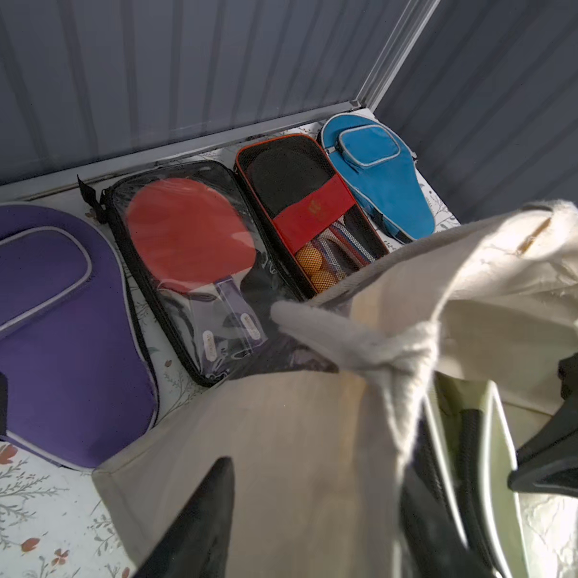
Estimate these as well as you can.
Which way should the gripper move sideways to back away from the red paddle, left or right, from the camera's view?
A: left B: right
B
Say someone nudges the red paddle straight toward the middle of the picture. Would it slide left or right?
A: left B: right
B
